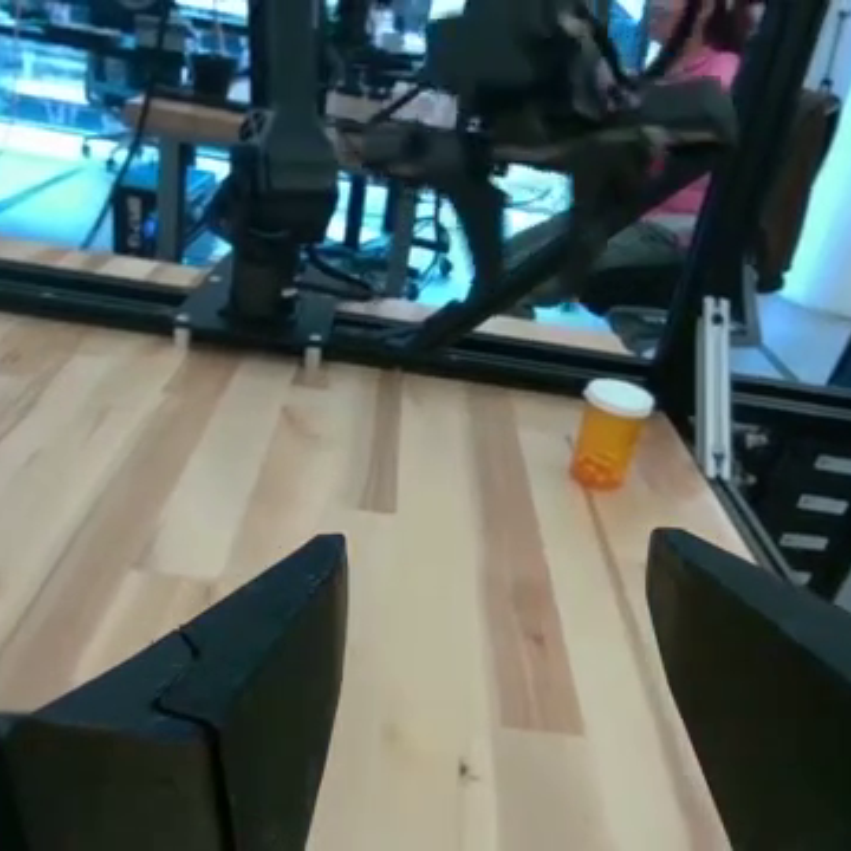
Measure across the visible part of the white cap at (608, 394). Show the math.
Actual size: about 4.6 cm
Endpoints: (586, 387), (651, 409)
Size in the image = sqrt((651 - 586)^2 + (409 - 387)^2) = 69 px
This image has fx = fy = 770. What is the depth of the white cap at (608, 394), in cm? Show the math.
Depth = focal length * actual size / size in the image = 770 * 4.6 / 69 = 51.3 cm
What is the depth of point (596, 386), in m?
0.531
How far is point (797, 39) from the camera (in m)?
0.538
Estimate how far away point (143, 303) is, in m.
0.651
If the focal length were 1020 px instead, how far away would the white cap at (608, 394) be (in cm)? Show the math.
Depth = focal length * actual size / size in the image = 1020 * 4.6 / 69 = 68.0 cm
